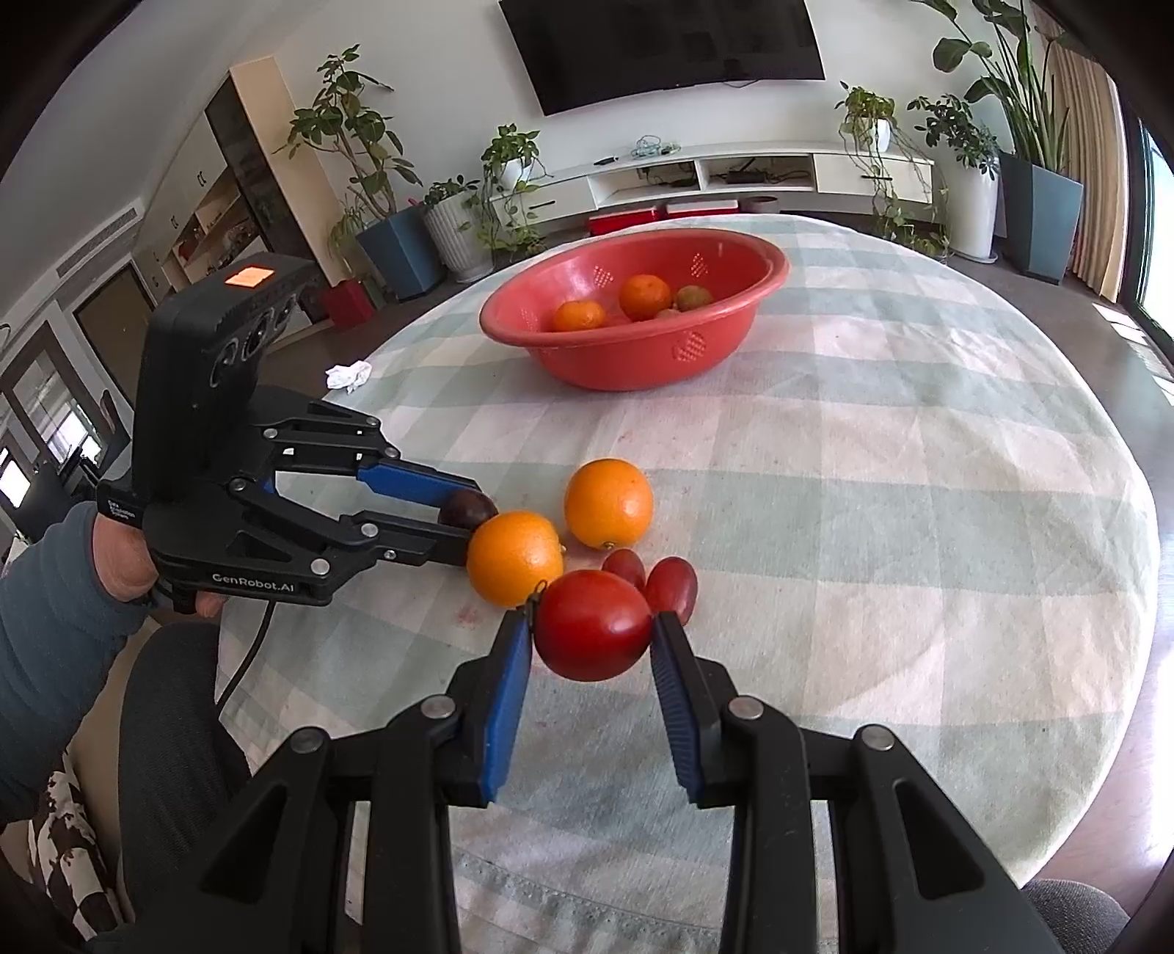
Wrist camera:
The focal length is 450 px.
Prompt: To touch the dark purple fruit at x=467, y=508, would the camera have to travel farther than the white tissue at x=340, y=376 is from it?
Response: no

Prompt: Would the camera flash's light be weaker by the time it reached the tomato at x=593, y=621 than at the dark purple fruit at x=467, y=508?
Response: no

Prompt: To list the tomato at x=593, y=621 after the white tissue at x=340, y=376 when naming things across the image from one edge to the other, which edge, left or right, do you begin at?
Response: left

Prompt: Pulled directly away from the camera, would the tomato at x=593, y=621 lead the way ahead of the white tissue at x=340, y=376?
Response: no

